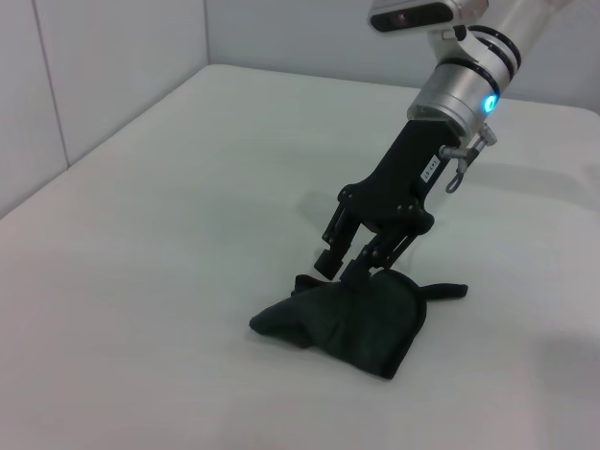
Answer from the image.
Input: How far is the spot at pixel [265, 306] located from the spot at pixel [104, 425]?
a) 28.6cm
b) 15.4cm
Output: b)
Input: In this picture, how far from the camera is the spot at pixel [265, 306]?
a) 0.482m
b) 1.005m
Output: a)
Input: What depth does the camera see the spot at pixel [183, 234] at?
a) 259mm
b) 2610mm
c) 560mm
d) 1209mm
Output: c)
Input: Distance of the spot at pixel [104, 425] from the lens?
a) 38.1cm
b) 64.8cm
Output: a)
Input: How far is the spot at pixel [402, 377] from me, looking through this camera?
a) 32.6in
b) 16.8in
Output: b)
